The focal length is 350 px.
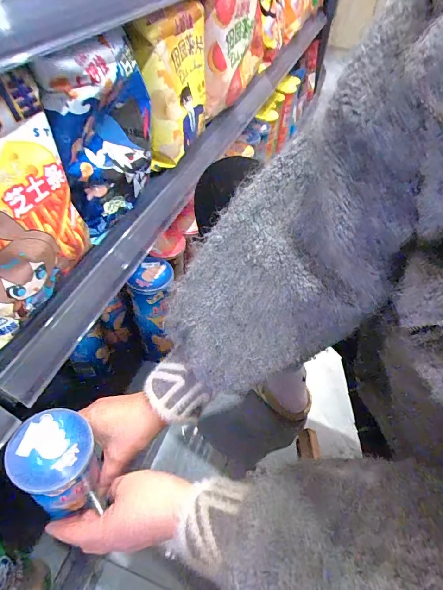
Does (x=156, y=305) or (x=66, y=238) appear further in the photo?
(x=156, y=305)

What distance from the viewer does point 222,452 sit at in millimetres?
678

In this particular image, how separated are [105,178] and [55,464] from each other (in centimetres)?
29.3

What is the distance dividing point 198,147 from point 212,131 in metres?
0.070

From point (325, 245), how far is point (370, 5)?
2.490 metres

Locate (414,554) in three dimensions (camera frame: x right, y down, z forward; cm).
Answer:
(9.3, 12.5, 17.0)

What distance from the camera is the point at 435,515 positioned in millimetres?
184

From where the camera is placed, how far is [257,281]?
28.9 cm

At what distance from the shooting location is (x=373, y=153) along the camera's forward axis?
21.2 centimetres

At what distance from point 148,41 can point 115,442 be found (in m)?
0.442

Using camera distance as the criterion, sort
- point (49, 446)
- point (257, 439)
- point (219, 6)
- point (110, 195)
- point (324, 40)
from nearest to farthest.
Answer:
point (49, 446)
point (110, 195)
point (219, 6)
point (257, 439)
point (324, 40)

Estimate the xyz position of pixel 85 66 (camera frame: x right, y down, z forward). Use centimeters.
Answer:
(-11.8, -19.9, 30.9)

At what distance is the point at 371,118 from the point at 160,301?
39.9cm

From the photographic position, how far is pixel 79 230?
363 mm

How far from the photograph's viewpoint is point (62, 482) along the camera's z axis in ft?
1.012

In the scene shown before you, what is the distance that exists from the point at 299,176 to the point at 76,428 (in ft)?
0.998

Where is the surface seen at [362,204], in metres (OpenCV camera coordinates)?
(0.091, -0.058, 0.228)

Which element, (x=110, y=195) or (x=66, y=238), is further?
(x=110, y=195)

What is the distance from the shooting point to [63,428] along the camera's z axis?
33.6cm

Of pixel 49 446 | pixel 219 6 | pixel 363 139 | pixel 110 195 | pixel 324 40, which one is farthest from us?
pixel 324 40

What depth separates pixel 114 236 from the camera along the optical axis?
437 millimetres

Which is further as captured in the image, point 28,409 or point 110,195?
point 110,195

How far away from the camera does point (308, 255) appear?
0.910ft
